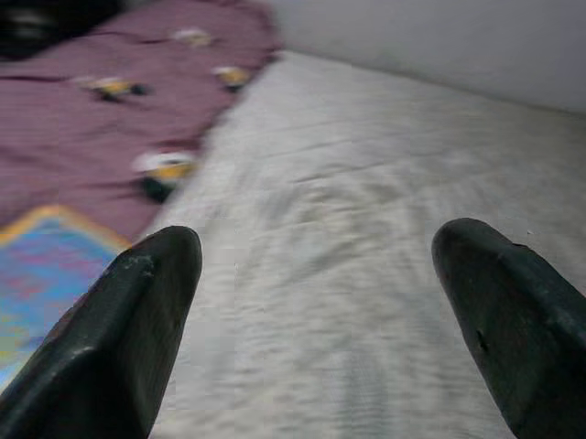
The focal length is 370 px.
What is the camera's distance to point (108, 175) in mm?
521

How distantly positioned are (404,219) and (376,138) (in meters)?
0.313

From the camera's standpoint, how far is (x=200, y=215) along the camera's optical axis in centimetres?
52.4

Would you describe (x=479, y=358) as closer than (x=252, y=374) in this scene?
Yes

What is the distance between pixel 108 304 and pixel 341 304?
1.277 ft

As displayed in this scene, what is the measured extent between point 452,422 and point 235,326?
22.4 cm

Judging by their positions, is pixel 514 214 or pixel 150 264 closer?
pixel 150 264

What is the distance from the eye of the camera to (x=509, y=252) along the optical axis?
2.85 inches

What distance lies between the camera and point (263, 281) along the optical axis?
44.2cm

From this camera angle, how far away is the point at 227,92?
88.3 centimetres

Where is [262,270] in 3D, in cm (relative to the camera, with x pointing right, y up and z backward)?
(-4.1, -6.1, -45.6)

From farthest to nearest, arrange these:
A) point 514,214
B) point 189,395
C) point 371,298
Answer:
point 514,214
point 371,298
point 189,395

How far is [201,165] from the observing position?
2.070ft

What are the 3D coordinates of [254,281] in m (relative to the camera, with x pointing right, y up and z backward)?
(-0.049, -0.072, -0.440)

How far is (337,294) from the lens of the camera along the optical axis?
44.3cm

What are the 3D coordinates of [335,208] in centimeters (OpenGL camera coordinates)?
(6.3, 1.8, -59.1)

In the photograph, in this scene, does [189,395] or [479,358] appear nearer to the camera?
[479,358]

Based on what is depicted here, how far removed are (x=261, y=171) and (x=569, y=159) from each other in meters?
0.834

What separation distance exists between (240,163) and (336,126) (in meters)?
0.307

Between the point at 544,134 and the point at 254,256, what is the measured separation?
3.418ft

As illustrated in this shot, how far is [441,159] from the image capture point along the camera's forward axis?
822 mm

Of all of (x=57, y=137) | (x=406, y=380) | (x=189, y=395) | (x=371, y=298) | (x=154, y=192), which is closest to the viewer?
(x=189, y=395)

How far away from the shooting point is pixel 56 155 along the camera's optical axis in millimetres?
539
